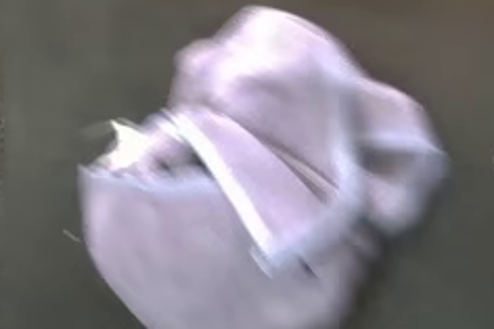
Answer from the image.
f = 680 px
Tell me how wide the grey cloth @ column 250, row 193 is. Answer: The grey cloth @ column 250, row 193: about 13.7cm.
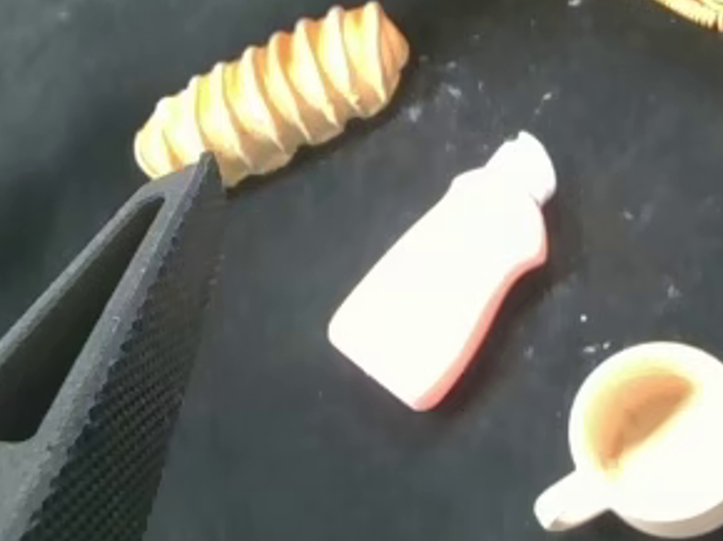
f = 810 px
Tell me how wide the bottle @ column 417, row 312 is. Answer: The bottle @ column 417, row 312: about 4.8cm.
